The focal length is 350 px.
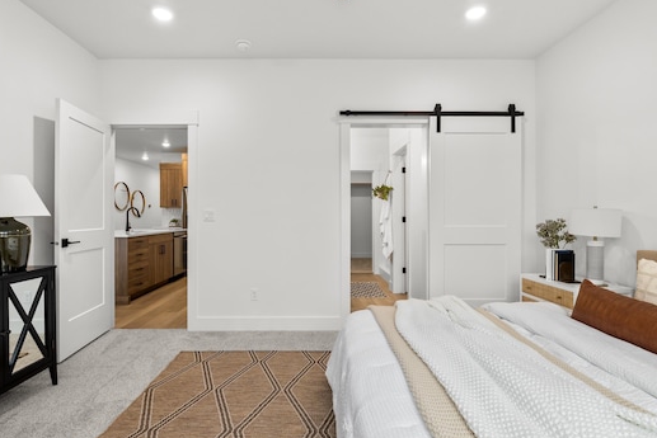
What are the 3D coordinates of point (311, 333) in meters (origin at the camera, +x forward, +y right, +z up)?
(3.36, -0.16, -1.10)

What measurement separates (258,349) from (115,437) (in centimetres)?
126

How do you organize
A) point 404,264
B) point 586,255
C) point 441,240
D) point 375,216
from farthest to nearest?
point 375,216, point 404,264, point 441,240, point 586,255

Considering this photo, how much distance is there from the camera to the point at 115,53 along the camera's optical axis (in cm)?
333

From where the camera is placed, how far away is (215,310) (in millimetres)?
3439

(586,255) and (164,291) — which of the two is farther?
(164,291)

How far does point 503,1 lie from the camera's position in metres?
2.53

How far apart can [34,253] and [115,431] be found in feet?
5.63

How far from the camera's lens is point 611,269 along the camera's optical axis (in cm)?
259

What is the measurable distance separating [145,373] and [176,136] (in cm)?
379

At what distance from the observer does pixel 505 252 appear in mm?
3416

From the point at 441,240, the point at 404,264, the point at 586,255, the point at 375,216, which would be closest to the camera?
the point at 586,255

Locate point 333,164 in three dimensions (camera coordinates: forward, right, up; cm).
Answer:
(343, 5, 54)

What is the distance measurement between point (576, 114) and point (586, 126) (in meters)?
0.17

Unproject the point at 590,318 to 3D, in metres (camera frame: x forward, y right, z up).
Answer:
(1.68, 1.27, -0.48)

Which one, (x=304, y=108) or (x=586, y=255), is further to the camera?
(x=304, y=108)

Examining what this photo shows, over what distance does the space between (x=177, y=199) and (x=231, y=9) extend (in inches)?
187

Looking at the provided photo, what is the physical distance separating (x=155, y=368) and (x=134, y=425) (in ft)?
2.45

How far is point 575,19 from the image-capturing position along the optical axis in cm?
276

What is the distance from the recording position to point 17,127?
8.38 feet

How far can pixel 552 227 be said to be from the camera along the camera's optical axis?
2.82 m

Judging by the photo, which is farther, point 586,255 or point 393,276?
point 393,276

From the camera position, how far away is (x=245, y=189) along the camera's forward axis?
3.44 m
